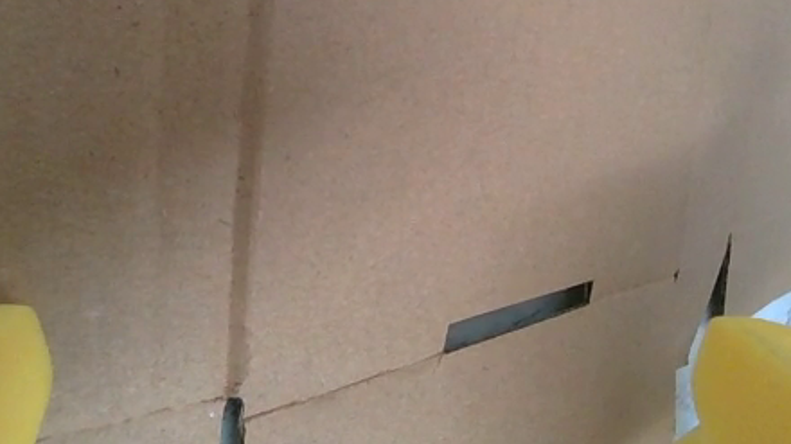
Q: Tell me how much farther the gripper must advance to line up with the brown cardboard paper box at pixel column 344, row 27. No need to be exact. Say it as you would aloud.
A: Two inches
Q: Gripper-to-brown cardboard paper box alignment offset, please. No need to be exact. Say it as you would aloud.
A: Zero inches to the left, then one inch up
